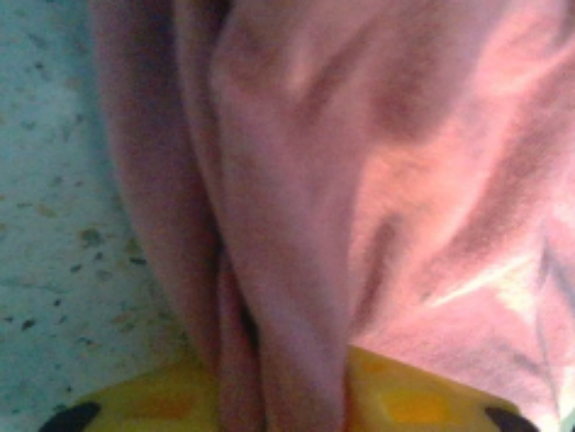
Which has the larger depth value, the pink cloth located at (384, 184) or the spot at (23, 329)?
the pink cloth located at (384, 184)
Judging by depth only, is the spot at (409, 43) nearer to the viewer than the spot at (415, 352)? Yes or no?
yes
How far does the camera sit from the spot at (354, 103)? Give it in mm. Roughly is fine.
76 millimeters
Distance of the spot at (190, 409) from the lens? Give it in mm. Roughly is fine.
64 millimeters
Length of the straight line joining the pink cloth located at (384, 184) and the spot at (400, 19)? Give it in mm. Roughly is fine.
33 millimeters
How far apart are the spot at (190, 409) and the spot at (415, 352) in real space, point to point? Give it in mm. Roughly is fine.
74 millimeters
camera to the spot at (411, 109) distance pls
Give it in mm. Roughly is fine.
83 millimeters
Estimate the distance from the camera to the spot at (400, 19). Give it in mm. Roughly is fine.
74 millimeters
